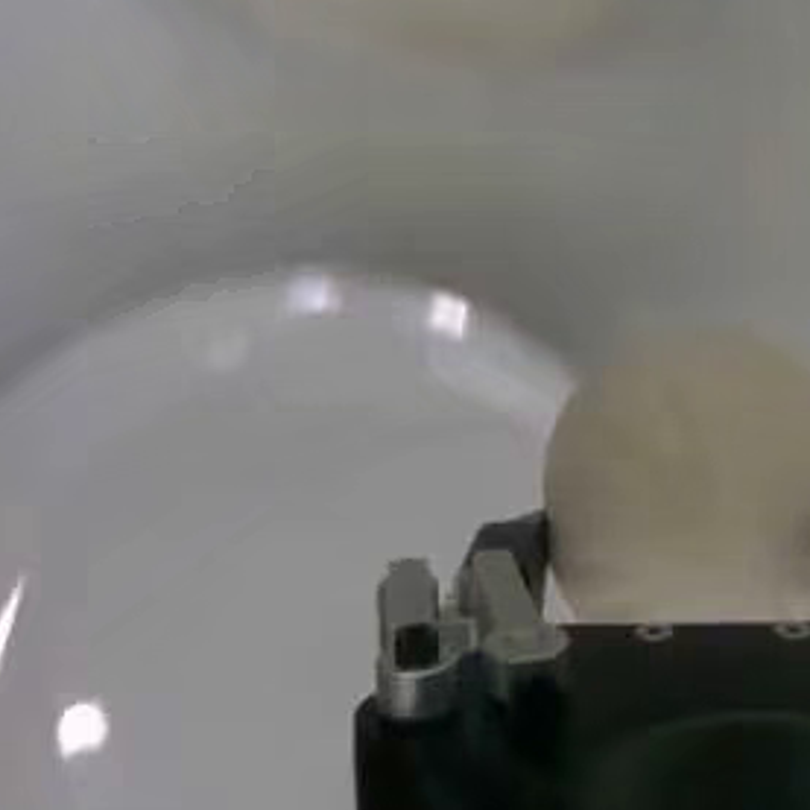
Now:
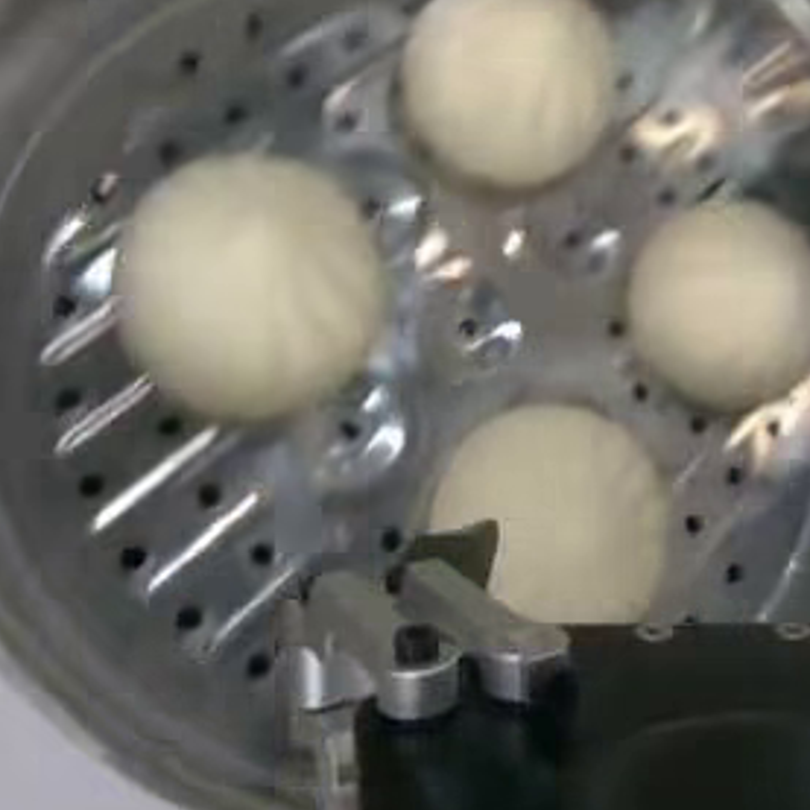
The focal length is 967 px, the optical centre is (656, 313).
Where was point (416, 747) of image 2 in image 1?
on the gripper
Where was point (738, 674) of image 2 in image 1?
on the gripper
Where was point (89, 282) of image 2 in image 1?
out of view
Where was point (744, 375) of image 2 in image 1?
out of view
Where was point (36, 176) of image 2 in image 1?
out of view
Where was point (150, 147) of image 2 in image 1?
out of view
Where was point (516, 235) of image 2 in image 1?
out of view
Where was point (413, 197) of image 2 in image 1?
out of view
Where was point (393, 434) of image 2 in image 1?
out of view
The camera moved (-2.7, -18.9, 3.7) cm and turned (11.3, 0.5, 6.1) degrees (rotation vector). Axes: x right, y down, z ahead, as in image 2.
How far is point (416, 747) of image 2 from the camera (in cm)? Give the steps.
Match in image 1: it moves with the camera, so can't triangulate
Depth by eye ~ 13.6 cm
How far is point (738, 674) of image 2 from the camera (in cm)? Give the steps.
Match in image 1: it moves with the camera, so can't triangulate
Depth by eye ~ 15.1 cm
